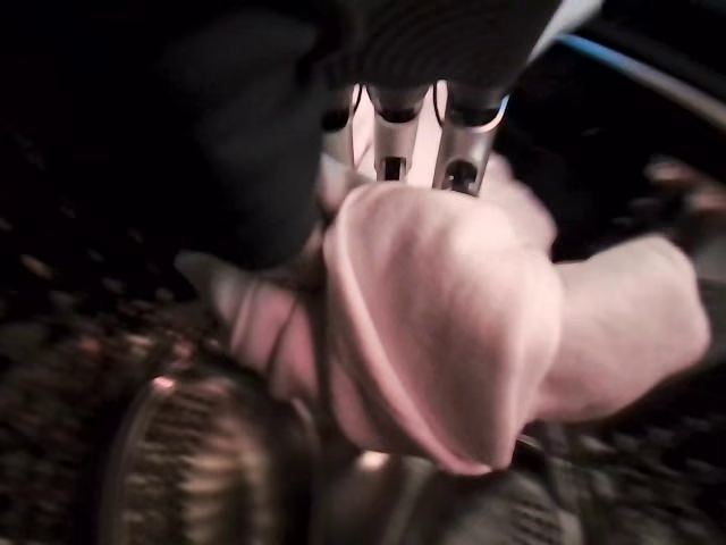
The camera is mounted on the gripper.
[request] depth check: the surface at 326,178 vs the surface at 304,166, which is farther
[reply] the surface at 326,178
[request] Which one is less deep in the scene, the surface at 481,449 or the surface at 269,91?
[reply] the surface at 269,91
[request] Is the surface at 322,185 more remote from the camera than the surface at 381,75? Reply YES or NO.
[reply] YES
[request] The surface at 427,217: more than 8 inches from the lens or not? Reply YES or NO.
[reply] NO
